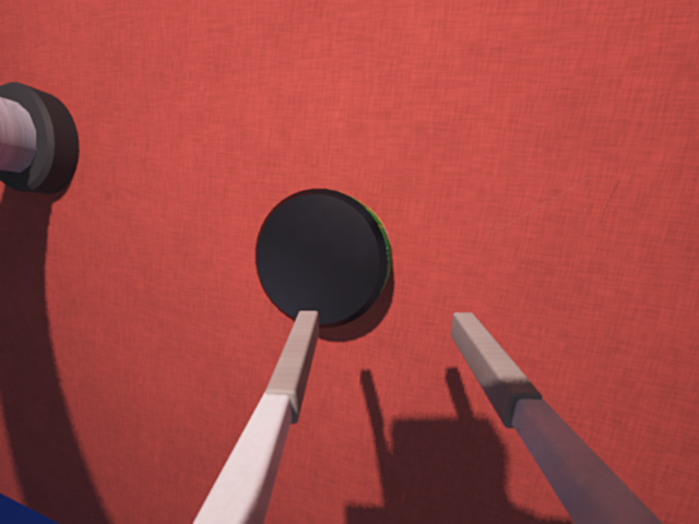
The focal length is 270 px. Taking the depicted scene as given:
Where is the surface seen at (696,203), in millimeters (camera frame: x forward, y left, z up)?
(140, -182, 31)

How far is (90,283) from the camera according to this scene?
9.95 inches

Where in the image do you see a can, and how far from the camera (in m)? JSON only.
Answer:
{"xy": [322, 255], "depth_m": 0.156}

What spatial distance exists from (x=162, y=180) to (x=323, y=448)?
0.252 meters

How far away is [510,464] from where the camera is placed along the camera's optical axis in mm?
178

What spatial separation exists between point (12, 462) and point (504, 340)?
0.550m

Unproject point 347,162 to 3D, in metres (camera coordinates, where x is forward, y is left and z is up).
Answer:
(0.181, 0.001, 0.068)

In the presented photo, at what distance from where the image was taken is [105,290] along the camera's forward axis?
249 millimetres

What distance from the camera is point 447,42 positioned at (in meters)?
0.159

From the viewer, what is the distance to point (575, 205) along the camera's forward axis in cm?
15.3

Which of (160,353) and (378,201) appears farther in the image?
(160,353)

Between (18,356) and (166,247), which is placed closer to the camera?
(166,247)

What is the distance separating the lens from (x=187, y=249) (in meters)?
0.221

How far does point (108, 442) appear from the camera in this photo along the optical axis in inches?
10.69

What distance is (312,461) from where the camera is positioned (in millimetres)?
215

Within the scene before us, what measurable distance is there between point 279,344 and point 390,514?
154 mm

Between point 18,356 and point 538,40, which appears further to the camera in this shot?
point 18,356

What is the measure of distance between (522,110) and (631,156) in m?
0.061
